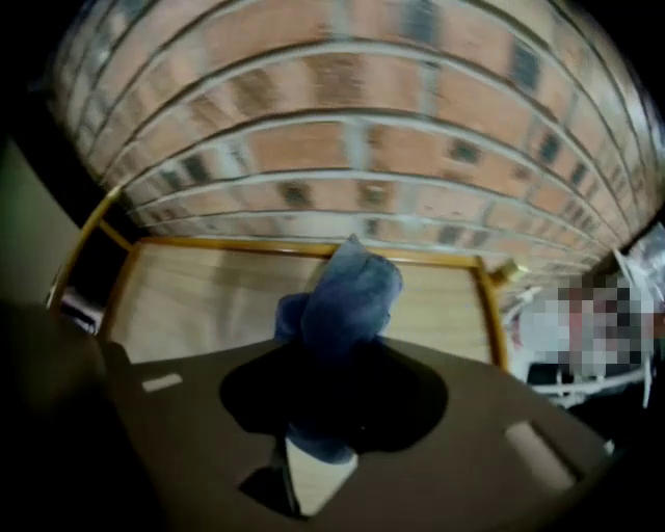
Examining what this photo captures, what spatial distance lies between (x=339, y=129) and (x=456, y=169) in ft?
0.441

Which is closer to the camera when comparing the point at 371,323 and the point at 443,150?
the point at 371,323

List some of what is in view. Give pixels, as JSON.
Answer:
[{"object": "yellow rail", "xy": [313, 248]}]

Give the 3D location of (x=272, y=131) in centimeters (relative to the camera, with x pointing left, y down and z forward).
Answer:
(6.2, -12.9, 12.4)

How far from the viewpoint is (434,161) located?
134 mm

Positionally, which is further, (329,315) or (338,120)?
(338,120)

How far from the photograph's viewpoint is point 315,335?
8.6 centimetres

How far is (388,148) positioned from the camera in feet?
0.434

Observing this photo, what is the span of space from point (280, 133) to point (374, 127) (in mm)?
92

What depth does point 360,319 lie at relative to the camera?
0.281ft

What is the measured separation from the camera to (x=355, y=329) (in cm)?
8.5

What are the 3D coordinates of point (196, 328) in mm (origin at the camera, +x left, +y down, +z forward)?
(340, 169, 293)

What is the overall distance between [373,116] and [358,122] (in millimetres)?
14

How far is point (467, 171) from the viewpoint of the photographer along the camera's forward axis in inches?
5.21

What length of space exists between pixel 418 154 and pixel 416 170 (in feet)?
0.067

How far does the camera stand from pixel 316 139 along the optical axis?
132 millimetres

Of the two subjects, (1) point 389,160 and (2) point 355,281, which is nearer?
(2) point 355,281

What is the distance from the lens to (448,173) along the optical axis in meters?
0.140
